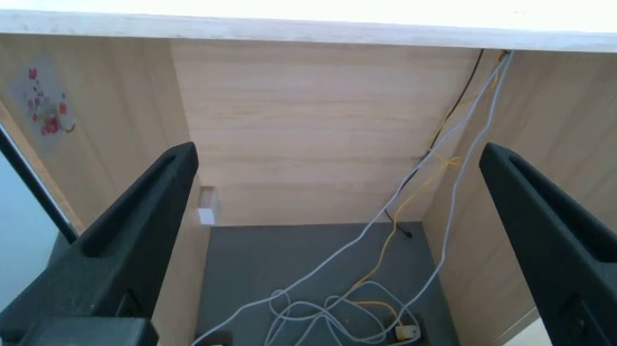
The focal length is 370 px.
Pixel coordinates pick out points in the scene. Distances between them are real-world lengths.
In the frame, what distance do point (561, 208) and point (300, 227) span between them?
1.094 metres

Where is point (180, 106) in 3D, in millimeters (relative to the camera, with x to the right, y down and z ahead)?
(-279, -143, 806)

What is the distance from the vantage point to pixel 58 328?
6.5 cm

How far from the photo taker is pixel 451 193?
3.413 feet

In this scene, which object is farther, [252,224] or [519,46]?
[252,224]

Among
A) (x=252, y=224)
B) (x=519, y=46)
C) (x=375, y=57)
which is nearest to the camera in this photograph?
(x=519, y=46)

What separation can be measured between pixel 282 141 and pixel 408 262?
1.822 ft

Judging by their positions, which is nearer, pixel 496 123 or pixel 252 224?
pixel 496 123

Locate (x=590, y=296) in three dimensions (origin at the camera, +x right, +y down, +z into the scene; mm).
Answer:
(62, 27, 80)

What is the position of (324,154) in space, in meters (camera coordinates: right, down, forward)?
(0.042, -0.047, 0.989)

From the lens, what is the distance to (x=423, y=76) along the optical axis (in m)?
0.830

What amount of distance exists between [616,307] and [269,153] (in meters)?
0.914

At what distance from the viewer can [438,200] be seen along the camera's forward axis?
43.64 inches

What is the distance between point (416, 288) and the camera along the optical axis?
1.096 m

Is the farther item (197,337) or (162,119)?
(197,337)

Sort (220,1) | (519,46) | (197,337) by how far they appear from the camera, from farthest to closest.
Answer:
1. (197,337)
2. (519,46)
3. (220,1)

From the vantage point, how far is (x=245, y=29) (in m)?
0.283

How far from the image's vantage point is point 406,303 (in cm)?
106.7

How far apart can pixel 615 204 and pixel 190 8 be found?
65.1 cm

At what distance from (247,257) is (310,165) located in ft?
1.123

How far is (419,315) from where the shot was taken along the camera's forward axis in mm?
1057

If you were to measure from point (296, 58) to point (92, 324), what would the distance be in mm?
754

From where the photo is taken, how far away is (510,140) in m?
0.791
